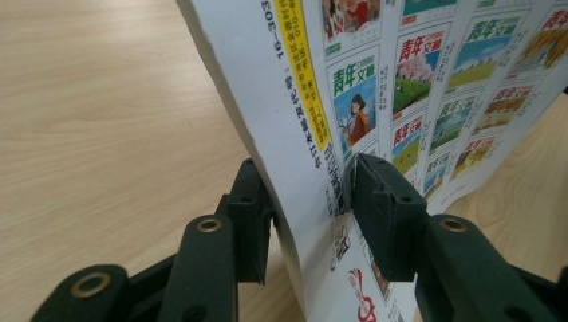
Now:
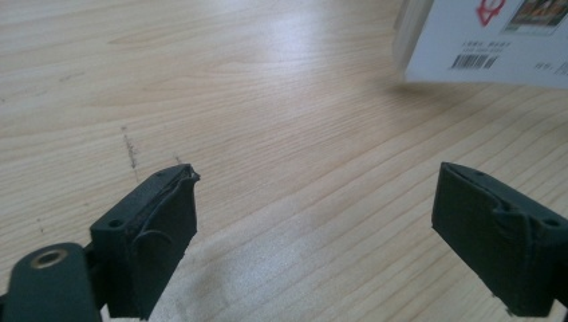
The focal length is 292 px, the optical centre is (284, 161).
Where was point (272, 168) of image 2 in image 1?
[106, 236]
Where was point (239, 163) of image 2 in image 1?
[65, 236]
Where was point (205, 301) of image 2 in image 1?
out of view
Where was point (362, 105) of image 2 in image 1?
[212, 157]
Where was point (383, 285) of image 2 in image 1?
out of view
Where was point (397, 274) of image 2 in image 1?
out of view
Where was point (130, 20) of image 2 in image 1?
out of view
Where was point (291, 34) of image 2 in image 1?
[145, 87]
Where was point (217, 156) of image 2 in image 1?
[37, 232]
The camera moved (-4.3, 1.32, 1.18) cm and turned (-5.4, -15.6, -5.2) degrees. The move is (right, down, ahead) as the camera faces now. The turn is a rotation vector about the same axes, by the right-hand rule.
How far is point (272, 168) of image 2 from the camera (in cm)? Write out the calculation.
Match in image 1: (106, 236)
Lens distortion: small
With the camera's turn undone = (106, 236) rotated by (5.4, 15.6, 5.2) degrees = (199, 189)
Parallax in x = 199 - 272 = -73 px
Pixels from centre = 199 - 284 = -85 px
Depth = (focal length * move right - pixels from centre * move ahead) / parallax = (292 * (-4.3) - (-85) * 1.18) / (-73) = (-1255.6 - (-100.3)) / (-73) = -1155.3 / (-73) = 15.8 cm
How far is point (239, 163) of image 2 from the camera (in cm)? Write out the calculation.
Match in image 1: (65, 236)
Lens distortion: small
With the camera's turn undone = (65, 236) rotated by (5.4, 15.6, 5.2) degrees = (169, 185)
Parallax in x = 169 - 239 = -70 px
Pixels from centre = 169 - 284 = -115 px
Depth = (focal length * move right - pixels from centre * move ahead) / parallax = (292 * (-4.3) - (-115) * 1.18) / (-70) = (-1255.6 - (-135.7)) / (-70) = -1119.9 / (-70) = 16.0 cm
